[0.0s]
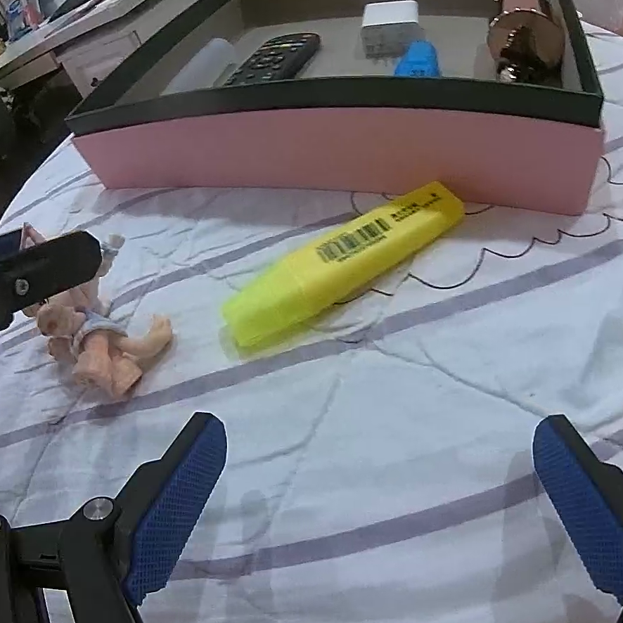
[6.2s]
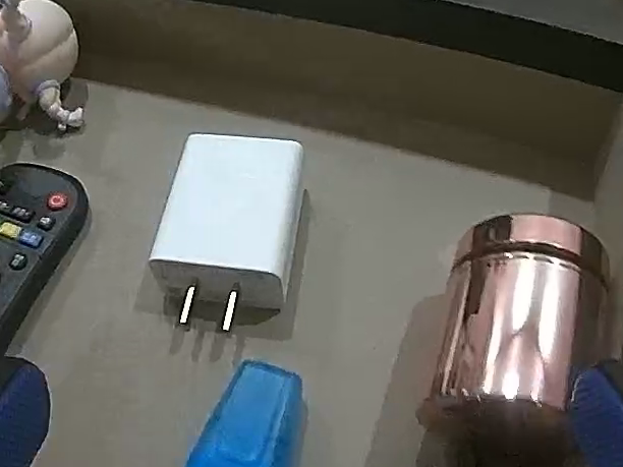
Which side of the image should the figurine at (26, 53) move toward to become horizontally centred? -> Right.
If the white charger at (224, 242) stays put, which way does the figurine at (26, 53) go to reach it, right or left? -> Right.
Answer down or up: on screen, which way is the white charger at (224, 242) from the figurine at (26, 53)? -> Down.
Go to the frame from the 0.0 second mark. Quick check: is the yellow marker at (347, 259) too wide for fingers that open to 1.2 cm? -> Yes.
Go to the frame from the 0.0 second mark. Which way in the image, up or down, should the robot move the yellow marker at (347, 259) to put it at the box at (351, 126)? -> Up.
